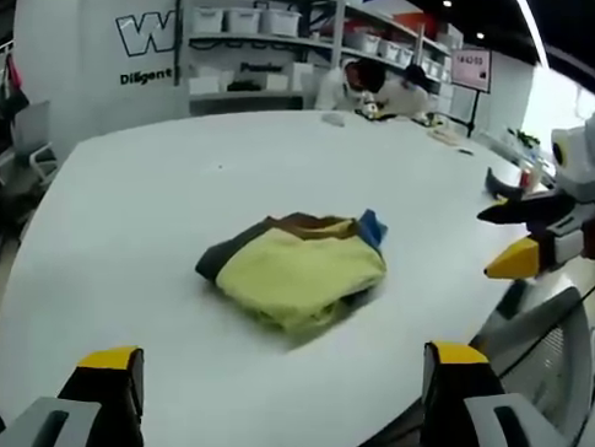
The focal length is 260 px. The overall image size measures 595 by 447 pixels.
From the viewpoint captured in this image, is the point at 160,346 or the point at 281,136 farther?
the point at 281,136

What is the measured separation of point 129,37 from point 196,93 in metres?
1.07

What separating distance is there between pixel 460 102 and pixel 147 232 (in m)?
5.15

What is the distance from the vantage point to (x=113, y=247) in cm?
33.5

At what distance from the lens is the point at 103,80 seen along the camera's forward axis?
1.68 meters

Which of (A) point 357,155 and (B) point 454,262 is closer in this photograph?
(B) point 454,262

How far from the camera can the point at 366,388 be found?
0.22 meters

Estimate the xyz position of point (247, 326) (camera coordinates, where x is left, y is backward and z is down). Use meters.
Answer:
(0.055, -0.271, 0.114)

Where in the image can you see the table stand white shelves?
(280, 41)

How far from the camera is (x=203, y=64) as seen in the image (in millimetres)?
2223

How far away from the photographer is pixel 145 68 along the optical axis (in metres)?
1.90

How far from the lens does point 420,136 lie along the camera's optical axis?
47.42 inches

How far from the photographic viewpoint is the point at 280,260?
0.967ft

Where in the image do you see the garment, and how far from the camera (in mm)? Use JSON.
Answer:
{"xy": [295, 269], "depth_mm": 288}

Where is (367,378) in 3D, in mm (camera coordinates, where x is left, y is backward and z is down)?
(-77, -232, 161)

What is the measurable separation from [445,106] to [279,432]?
5.18 meters

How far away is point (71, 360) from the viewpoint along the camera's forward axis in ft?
0.58

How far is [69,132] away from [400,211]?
2.76 m

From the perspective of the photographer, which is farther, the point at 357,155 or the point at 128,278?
the point at 357,155
